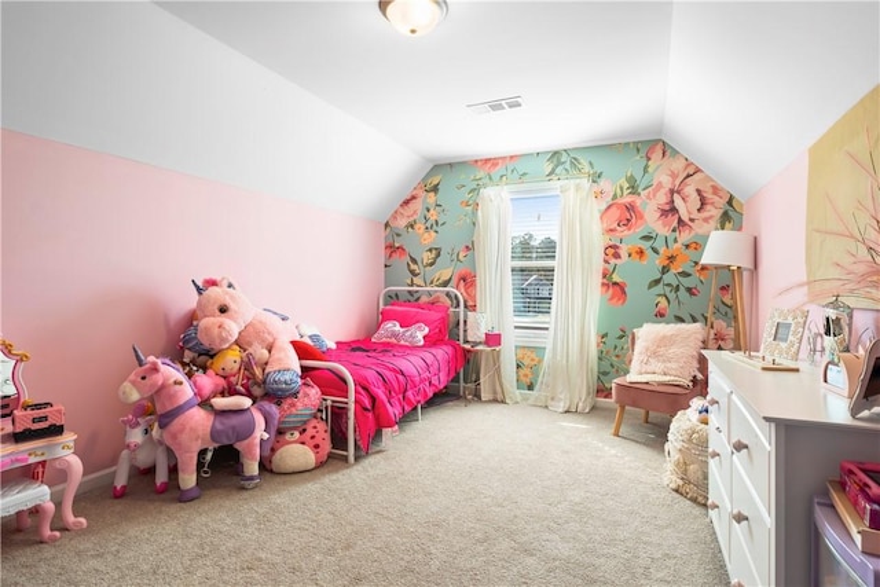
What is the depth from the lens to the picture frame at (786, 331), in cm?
200.4
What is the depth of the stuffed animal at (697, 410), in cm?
249.4
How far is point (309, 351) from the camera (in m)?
2.988
